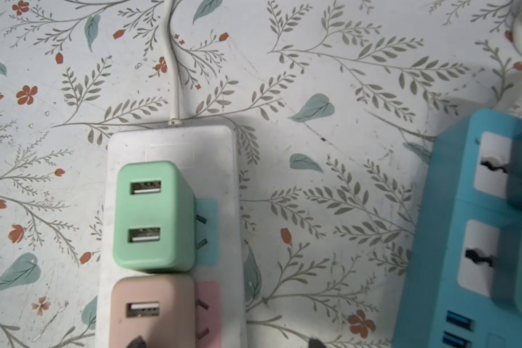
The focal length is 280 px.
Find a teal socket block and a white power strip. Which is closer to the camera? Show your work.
Teal socket block: at (154, 203), depth ≈ 11.0 cm
White power strip: at (201, 147), depth ≈ 16.4 cm
Compare the depths: 11.0 < 16.4
Closer: teal socket block
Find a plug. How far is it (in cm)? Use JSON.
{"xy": [151, 313], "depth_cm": 10.3}
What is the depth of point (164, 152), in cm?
16.4
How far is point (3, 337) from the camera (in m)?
0.175
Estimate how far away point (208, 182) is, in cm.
15.9
